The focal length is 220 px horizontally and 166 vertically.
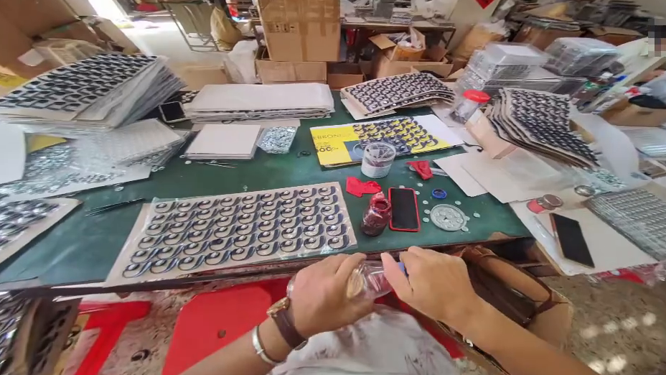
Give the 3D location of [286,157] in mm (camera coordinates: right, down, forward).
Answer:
(-167, -151, 812)

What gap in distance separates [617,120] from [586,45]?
1.773 feet

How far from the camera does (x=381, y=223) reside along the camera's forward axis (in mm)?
531

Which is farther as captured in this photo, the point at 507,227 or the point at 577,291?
the point at 577,291

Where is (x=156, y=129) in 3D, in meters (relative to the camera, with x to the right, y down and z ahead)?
(-0.618, -0.277, 0.794)

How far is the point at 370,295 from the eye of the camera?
364 mm

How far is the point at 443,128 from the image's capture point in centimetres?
86.4

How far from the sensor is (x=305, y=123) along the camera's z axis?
0.905 m

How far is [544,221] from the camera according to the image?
2.156 feet

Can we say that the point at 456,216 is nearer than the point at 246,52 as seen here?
Yes

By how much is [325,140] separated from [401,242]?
51.0 centimetres

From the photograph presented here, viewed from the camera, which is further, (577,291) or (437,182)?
(577,291)

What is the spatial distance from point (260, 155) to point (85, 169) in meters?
0.533

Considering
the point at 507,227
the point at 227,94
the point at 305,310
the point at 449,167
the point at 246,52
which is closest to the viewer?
the point at 305,310

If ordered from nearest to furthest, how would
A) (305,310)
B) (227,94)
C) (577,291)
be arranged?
(305,310) → (227,94) → (577,291)

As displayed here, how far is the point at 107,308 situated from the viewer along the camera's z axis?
1.069 metres

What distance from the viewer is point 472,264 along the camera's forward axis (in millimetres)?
736

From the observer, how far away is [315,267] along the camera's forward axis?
13.54 inches

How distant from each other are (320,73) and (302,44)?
0.375m

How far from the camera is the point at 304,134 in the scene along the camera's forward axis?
85.5 centimetres

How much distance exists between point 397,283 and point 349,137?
26.39 inches

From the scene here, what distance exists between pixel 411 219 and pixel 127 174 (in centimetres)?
90.5

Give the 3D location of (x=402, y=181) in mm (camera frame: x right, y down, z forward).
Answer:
(236, -31, 743)
